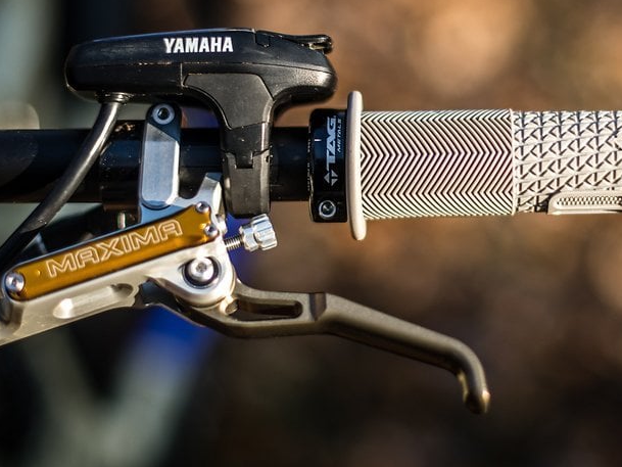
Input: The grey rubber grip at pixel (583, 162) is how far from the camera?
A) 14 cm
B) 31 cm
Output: B
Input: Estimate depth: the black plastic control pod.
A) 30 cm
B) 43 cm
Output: A
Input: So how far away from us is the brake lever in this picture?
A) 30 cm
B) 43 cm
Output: A
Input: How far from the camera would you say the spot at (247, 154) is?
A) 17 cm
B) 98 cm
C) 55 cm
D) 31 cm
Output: D
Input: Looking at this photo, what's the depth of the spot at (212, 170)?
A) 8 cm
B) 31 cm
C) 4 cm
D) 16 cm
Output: B
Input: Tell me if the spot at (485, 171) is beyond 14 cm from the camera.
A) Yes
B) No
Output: A
